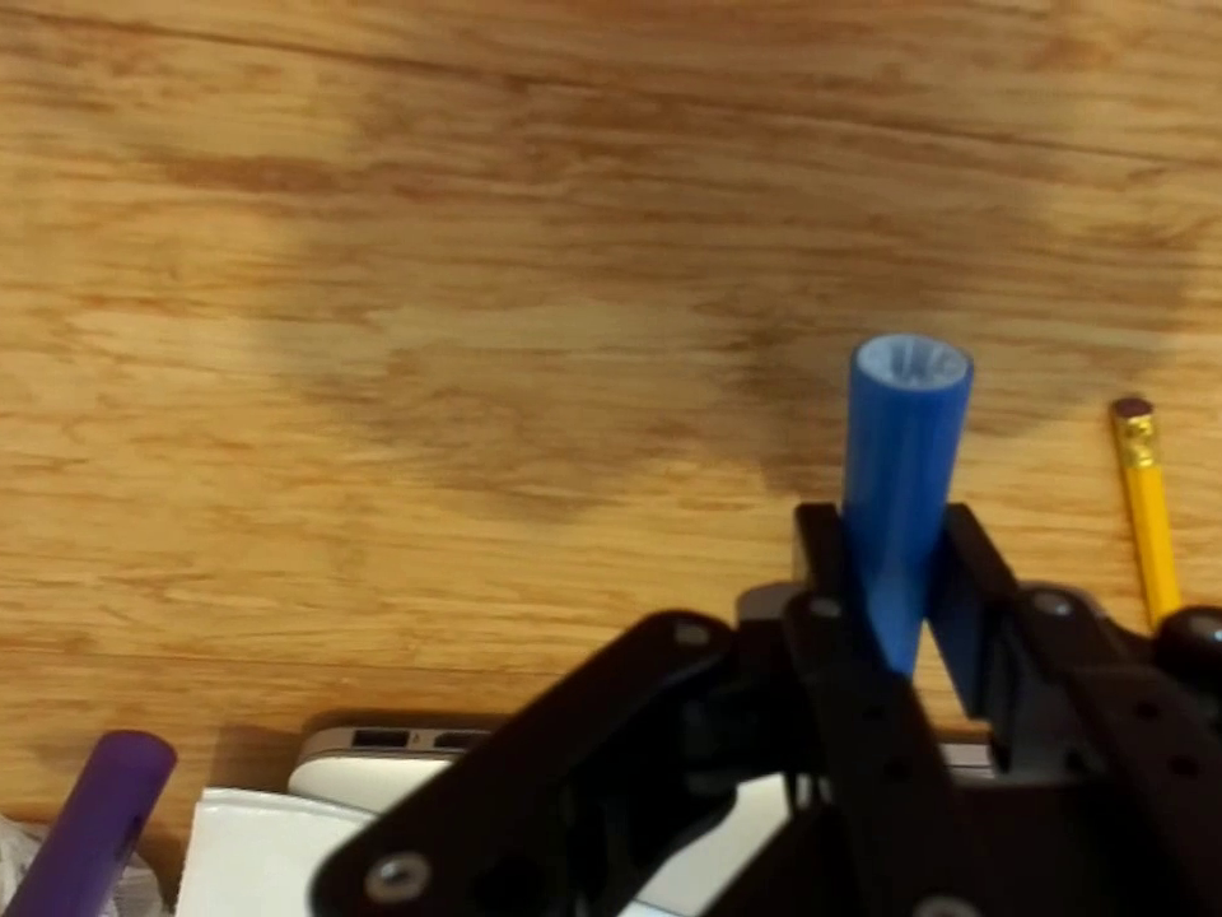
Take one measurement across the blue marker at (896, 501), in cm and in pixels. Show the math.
Actual size ~ 1.6 cm
Edges: (844, 491), (943, 510)
Apparent size = sqrt((943 - 844)**2 + (510 - 491)**2) = 101 px
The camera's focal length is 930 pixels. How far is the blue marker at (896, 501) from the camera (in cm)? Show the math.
Depth = focal length * actual size / apparent size = 930 * 1.6 / 101 = 14.7 cm
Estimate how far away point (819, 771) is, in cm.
9.4
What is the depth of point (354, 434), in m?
0.183
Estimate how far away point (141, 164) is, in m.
0.151
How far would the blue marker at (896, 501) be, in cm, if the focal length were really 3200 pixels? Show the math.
Depth = focal length * actual size / apparent size = 3200 * 1.6 / 101 = 50.7 cm
